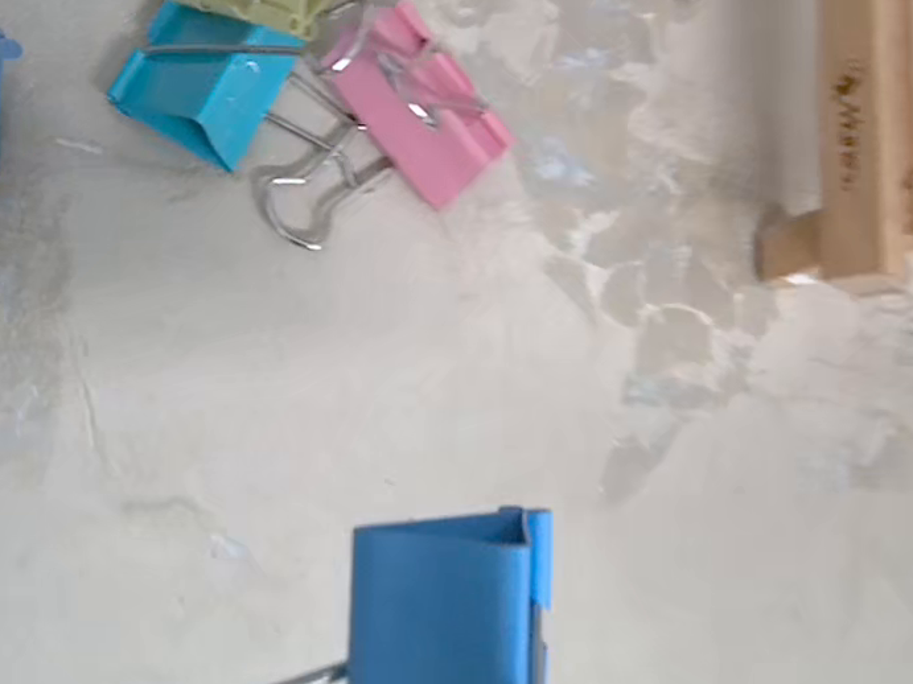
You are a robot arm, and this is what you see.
The physical width of the pink clip @ 395,74 comes out to 3.2 cm.
